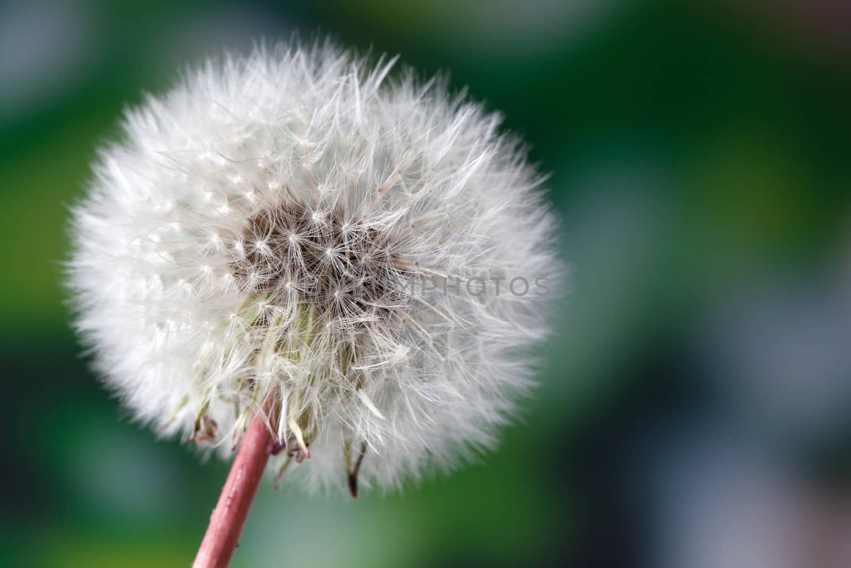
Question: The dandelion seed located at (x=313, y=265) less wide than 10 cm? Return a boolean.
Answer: true

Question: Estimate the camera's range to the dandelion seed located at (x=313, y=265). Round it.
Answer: 6 cm

